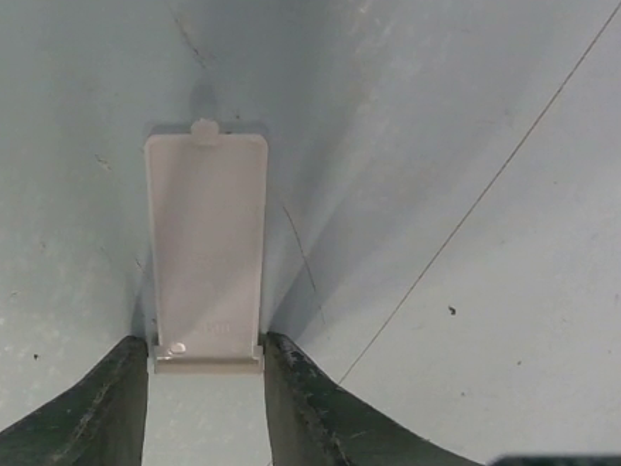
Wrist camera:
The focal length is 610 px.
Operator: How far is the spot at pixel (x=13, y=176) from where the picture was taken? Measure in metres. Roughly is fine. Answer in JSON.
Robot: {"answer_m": 0.12}
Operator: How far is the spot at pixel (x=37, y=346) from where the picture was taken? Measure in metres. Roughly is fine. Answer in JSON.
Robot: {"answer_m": 0.14}
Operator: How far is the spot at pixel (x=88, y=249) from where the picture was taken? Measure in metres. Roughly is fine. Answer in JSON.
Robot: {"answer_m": 0.13}
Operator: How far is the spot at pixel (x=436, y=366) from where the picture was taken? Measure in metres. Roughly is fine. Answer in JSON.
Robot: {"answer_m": 0.16}
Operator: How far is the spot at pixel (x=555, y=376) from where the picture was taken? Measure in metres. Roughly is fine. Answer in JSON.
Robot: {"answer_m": 0.17}
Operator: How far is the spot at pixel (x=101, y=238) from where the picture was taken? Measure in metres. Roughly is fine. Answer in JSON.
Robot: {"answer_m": 0.13}
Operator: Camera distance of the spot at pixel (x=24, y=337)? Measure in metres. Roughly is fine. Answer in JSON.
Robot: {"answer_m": 0.14}
